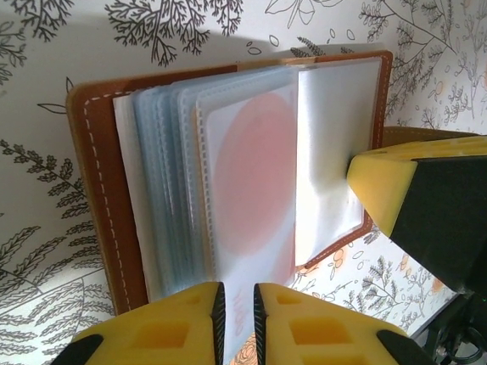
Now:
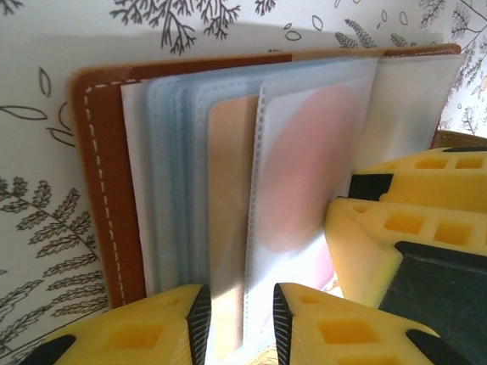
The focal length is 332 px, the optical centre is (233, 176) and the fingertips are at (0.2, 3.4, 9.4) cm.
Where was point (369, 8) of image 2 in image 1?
[318, 28]
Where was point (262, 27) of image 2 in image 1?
[229, 45]
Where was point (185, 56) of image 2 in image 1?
[166, 69]
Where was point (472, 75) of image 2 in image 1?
[425, 80]
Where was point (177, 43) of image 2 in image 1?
[163, 58]
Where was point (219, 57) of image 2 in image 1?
[188, 69]
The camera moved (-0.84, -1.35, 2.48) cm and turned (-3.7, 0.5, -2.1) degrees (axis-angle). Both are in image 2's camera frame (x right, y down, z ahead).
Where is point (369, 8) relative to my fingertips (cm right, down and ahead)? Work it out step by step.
Match in image 1: (318, 28)
Lens distortion: small
Without the rotation = (318, 28) rotated by (3.7, -0.5, 2.1) degrees = (323, 5)
Parallax in x = 323 - 369 = -46 px
Pixels from centre = 323 - 233 = 90 px
Depth = (focal length × move right - pixels from centre × move ahead) / parallax = (332 × (-0.84) - 90 × 2.48) / (-46) = (-278.88 - 223.2) / (-46) = -502.08 / (-46) = 10.9 cm
Right of the camera = (x - centre x) × depth / focal length = (369 - 233) × 10.9 / 332 = 4.5 cm
Down from the camera = (y - centre y) × depth / focal length = (8 - 176) × 10.9 / 332 = -5.5 cm
From the fingertips = (right, down, depth) - fingertips = (4.5, -5.5, 10.9) - (0.2, 3.4, 9.4) = (4.3, -8.9, 1.5) cm
Would the fingertips close on that exact spot? no
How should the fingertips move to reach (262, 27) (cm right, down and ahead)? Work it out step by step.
Match in image 1: (229, 45)
Lens distortion: small
Without the rotation = (229, 45) rotated by (3.7, -0.5, 2.1) degrees = (231, 19)
Parallax in x = 231 - 262 = -31 px
Pixels from centre = 231 - 233 = -2 px
Depth = (focal length × move right - pixels from centre × move ahead) / parallax = (332 × (-0.84) - (-2) × 2.48) / (-31) = (-278.88 - (-4.96)) / (-31) = -273.92 / (-31) = 8.8 cm
Right of the camera = (x - centre x) × depth / focal length = (262 - 233) × 8.8 / 332 = 0.8 cm
Down from the camera = (y - centre y) × depth / focal length = (27 - 176) × 8.8 / 332 = -3.9 cm
From the fingertips = (right, down, depth) - fingertips = (0.8, -3.9, 8.8) - (0.2, 3.4, 9.4) = (0.6, -7.3, -0.6) cm
Would the fingertips close on that exact spot? no
